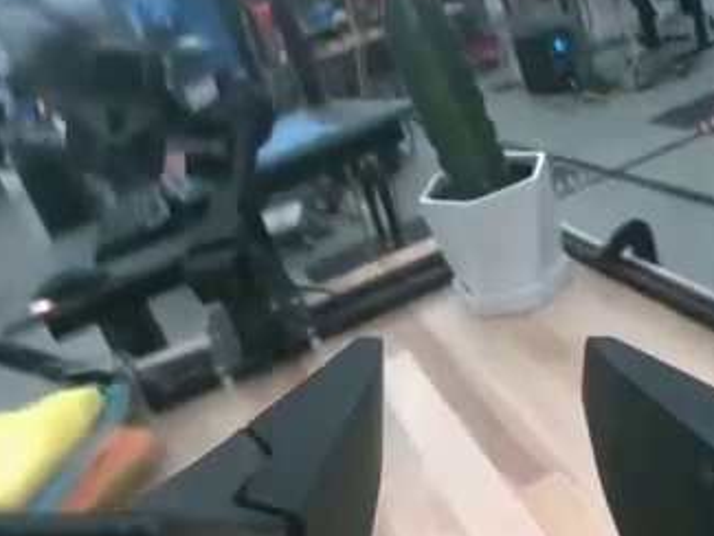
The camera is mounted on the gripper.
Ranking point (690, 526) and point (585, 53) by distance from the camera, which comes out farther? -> Point (585, 53)
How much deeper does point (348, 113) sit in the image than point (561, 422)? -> 32.1 in
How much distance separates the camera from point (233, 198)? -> 31.0 in
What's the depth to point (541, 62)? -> 202.6 in
